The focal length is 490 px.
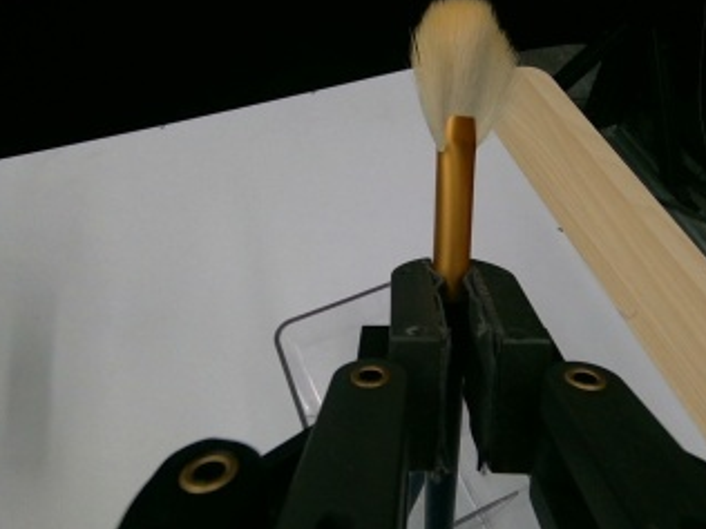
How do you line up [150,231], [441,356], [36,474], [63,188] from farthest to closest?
[63,188] > [150,231] > [36,474] > [441,356]

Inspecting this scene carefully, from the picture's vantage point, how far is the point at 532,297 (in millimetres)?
298

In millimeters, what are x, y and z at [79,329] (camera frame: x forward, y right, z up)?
(308, -163, -39)

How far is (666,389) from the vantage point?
26.2 cm

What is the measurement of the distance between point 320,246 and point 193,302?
0.087 m

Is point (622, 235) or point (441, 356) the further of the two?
point (622, 235)

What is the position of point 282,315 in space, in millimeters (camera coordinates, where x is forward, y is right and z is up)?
(303, -42, -31)

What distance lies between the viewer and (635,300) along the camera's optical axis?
0.320 meters

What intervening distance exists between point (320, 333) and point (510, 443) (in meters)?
0.120

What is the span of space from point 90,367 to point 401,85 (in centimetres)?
31.2

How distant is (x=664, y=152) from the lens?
49.59 inches

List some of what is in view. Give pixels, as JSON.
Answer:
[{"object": "pale bristles", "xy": [465, 68]}]

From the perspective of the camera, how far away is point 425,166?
364 mm

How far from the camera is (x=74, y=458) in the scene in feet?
0.869

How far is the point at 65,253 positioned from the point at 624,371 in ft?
1.183

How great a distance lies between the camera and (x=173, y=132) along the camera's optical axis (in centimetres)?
39.8

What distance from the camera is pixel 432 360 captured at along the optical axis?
75 mm

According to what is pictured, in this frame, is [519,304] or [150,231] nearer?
[519,304]
